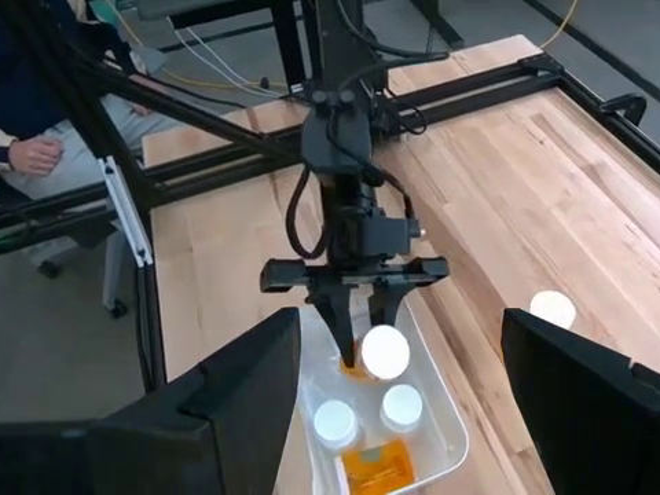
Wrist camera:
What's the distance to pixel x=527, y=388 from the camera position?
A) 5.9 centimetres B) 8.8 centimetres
B
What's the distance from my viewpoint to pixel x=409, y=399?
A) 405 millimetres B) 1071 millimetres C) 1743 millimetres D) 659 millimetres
A
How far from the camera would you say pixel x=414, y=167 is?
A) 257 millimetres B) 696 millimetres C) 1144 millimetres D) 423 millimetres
B
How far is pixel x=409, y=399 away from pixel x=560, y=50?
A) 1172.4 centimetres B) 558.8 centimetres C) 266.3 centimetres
C
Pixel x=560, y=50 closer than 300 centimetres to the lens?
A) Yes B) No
A
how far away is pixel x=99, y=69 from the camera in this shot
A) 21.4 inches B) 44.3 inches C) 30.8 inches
A
